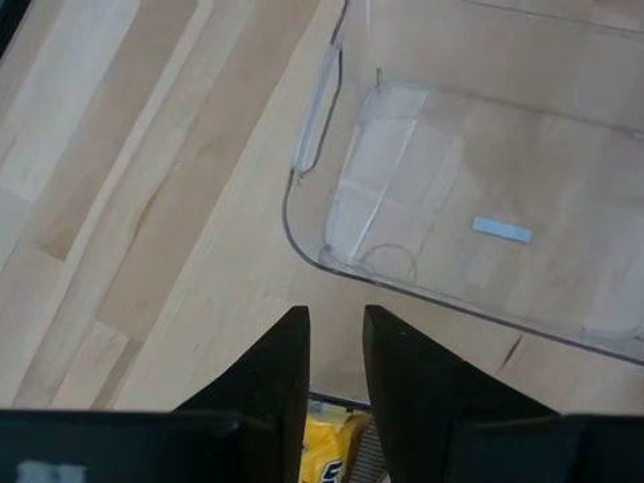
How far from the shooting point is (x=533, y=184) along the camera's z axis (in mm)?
319

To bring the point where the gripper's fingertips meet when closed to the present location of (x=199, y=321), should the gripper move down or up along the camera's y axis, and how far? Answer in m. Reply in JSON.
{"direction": "down", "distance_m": 0.041}

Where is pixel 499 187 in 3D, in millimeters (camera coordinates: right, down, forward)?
(127, -39, 320)

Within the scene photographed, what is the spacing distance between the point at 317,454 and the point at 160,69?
31.3 centimetres

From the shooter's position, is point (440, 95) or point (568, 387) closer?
point (568, 387)

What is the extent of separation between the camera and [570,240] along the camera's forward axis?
0.312 meters

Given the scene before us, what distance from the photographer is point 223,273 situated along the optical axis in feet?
1.075

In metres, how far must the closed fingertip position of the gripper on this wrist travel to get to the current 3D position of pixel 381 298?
0.212

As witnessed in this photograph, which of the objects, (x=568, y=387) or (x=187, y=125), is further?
(x=187, y=125)

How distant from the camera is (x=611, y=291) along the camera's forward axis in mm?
307

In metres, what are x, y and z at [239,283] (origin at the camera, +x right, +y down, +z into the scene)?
(-0.063, 0.032, 0.326)

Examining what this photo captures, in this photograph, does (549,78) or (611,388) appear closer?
(611,388)

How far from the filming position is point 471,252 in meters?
0.316

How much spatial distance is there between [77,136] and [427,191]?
287 millimetres

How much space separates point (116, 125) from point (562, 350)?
1.239 feet

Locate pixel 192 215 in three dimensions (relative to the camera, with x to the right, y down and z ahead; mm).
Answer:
(-102, -20, 335)

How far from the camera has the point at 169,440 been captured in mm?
34

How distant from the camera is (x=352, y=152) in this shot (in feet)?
1.087

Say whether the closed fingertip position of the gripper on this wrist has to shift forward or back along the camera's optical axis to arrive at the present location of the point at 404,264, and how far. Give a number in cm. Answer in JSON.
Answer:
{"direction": "forward", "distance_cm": 20.9}

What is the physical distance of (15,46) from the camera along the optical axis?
36.4cm

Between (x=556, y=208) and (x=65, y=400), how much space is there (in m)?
0.395

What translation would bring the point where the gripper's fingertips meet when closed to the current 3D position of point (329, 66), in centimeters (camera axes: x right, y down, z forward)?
(0.1, -11.5, 12.6)

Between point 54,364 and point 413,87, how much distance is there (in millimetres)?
354

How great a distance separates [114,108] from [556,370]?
0.389 metres

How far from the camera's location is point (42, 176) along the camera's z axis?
1.142 feet
